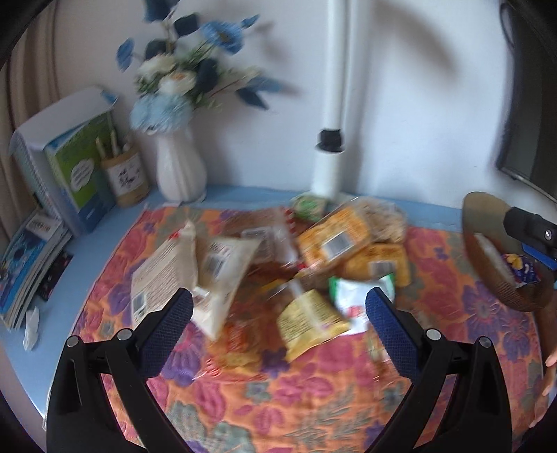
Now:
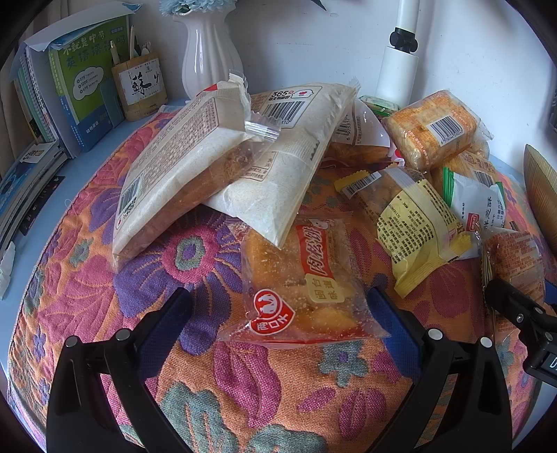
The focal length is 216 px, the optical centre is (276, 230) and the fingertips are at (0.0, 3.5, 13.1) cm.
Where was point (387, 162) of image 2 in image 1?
[295, 271]
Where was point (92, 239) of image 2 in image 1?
[114, 321]
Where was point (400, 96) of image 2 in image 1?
[329, 190]
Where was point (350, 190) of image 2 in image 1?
[268, 294]
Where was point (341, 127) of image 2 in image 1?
[261, 253]
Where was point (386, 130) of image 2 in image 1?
[296, 246]
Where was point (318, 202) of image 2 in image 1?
[250, 301]
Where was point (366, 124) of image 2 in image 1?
[281, 245]
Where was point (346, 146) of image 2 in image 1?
[267, 263]
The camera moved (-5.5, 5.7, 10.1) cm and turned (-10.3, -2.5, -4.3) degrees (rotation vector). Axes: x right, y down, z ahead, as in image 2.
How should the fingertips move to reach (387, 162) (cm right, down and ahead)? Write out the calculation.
In image 1: (295, 271)
Lens distortion: too large to triangulate
Estimated depth ~ 14.5 cm
Right of the camera ~ 8.5 cm
Down from the camera ~ -5.2 cm
From the fingertips = (right, down, depth) - fingertips = (8.5, -5.2, 14.5) - (0.0, 3.5, 13.1) = (8.5, -8.7, 1.4) cm
Would closing now pinch that exact spot? no
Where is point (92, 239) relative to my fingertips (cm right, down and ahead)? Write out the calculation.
In image 1: (114, 321)
Lens distortion: too large to triangulate
Estimated depth ~ 13.6 cm
Right of the camera ~ -16.0 cm
Down from the camera ~ 0.8 cm
From the fingertips = (right, down, depth) - fingertips = (-16.0, 0.8, 13.6) - (0.0, 3.5, 13.1) = (-16.0, -2.7, 0.5) cm
Would closing now pinch that exact spot? no
